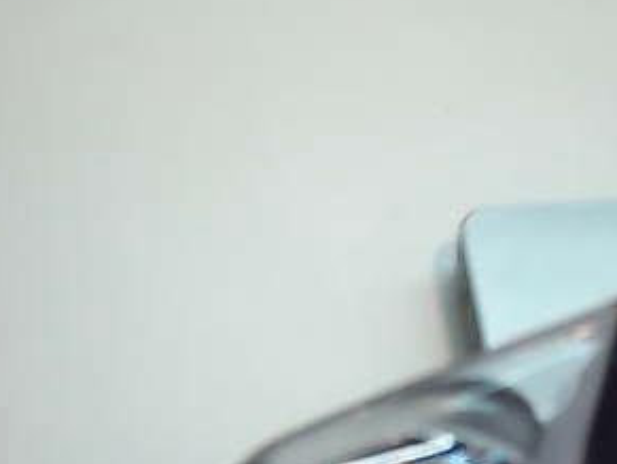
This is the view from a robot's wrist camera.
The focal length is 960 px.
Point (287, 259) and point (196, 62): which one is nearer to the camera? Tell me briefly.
The nearer one is point (287, 259).
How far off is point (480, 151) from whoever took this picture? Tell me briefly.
That's 30.4 centimeters.
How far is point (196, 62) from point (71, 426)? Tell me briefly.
Just about 13.7 centimeters.
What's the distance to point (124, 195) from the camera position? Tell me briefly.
Looks like 29.5 centimeters.
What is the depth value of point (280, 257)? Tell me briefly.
That's 28.0 centimeters.
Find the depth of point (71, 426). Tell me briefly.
I'd say 24.9 centimeters.
